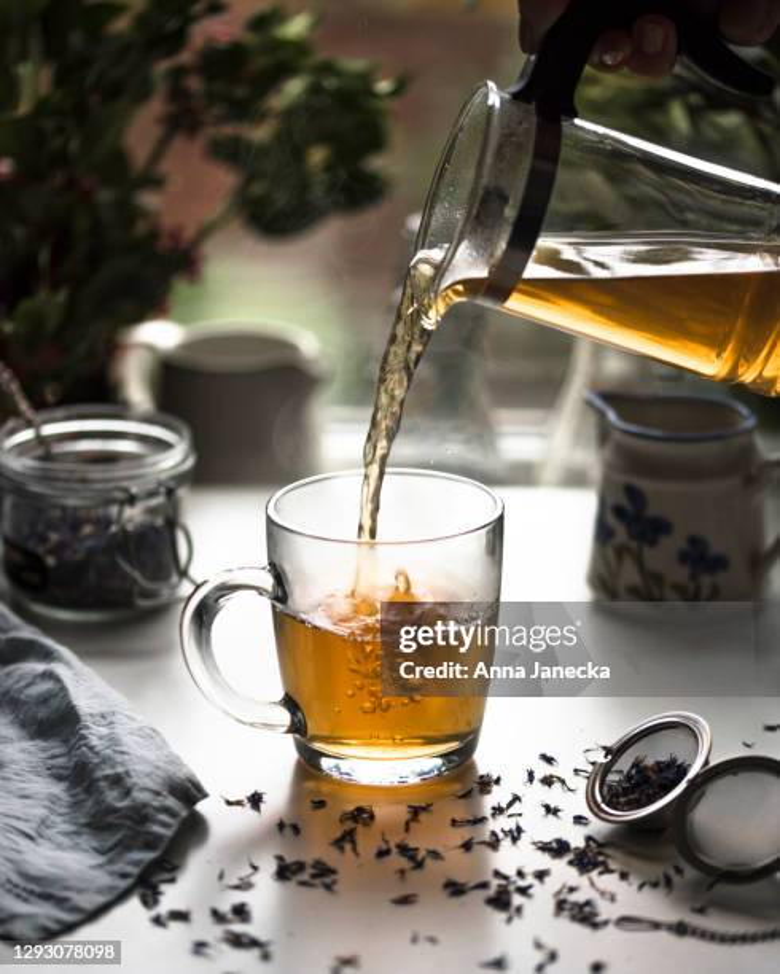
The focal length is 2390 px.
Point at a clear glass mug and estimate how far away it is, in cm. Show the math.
Position in the image: (346, 619)
Edge pixels: (308, 763), (413, 470)
Span in the image = √((413 - 308)² + (763 - 470)²) = 311 px
Physical span ≈ 10.6 cm
Distance from the camera = focal length × physical span / span in the image = 2390 × 10.6 / 311 = 81.5 cm
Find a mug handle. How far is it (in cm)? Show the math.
Position in the image: (207, 661)
Edge pixels: (209, 580), (255, 726)
Span in the image = √((255 - 209)² + (726 - 580)²) = 153 px
Physical span ≈ 5.3 cm
Distance from the camera = focal length × physical span / span in the image = 2390 × 5.3 / 153 = 82.8 cm
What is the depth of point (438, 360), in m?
1.094
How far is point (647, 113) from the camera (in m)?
1.089
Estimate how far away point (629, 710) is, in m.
0.894
